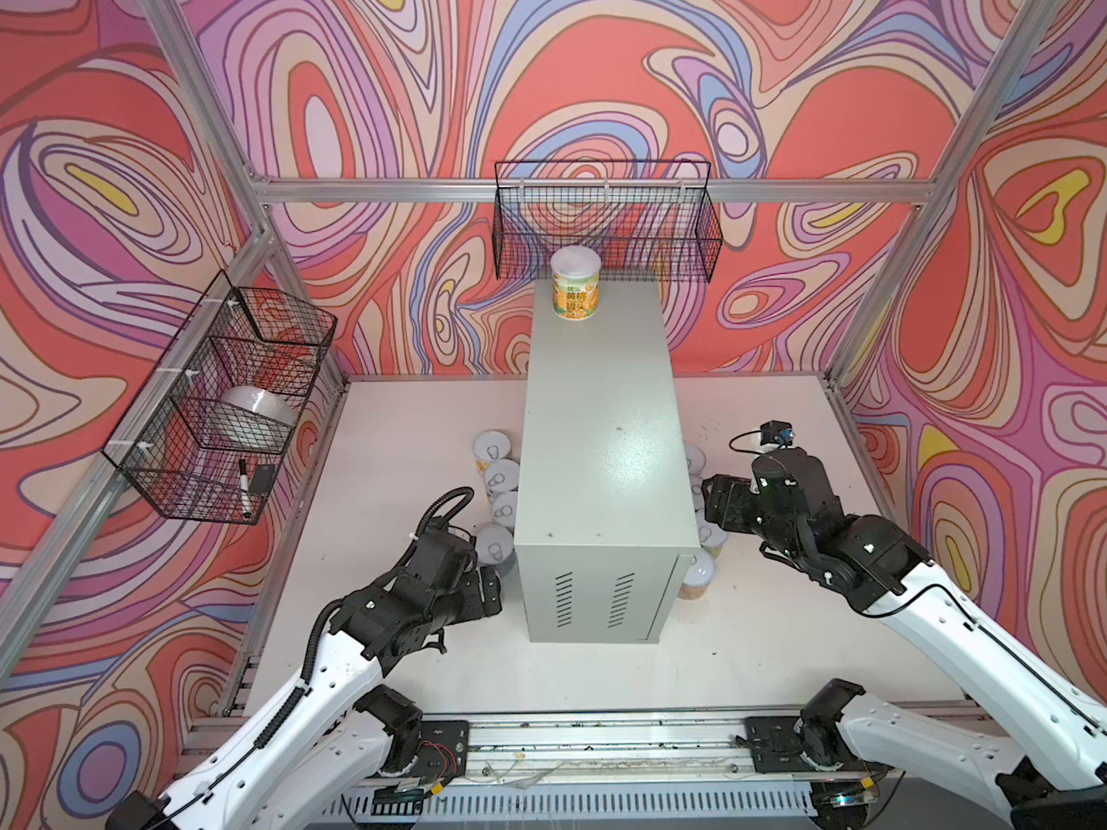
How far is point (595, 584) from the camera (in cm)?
66.6
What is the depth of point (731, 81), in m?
0.83
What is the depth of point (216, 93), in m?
0.80
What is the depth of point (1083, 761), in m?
0.39
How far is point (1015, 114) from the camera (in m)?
0.79
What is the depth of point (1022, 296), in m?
0.76
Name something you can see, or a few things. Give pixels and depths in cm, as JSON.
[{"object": "orange green labelled can", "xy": [695, 586], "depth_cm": 85.2}, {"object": "can right row back", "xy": [696, 461], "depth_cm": 101.4}, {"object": "grey metal cabinet", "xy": [606, 532], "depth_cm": 58.8}, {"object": "silver tape roll", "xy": [253, 416], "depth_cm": 71.5}]
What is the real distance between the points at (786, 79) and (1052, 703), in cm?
87.6
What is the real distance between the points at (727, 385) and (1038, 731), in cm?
91.7
